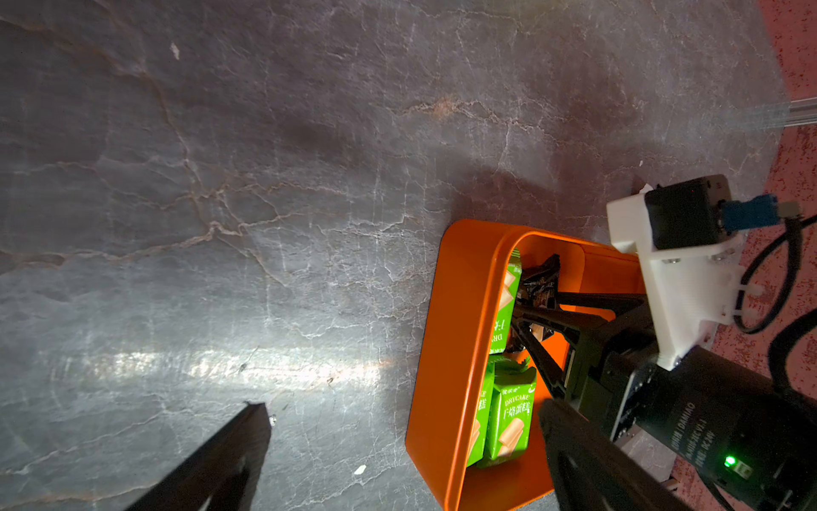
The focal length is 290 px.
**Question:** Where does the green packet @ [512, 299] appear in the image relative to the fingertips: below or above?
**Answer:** above

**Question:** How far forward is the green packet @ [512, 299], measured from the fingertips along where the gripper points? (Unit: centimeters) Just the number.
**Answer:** 11

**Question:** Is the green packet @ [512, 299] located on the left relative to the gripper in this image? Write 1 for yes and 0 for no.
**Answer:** 0

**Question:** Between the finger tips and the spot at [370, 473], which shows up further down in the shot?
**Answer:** the spot at [370, 473]

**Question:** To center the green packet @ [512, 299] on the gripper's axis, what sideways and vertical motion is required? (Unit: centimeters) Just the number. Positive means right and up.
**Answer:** 8, -3

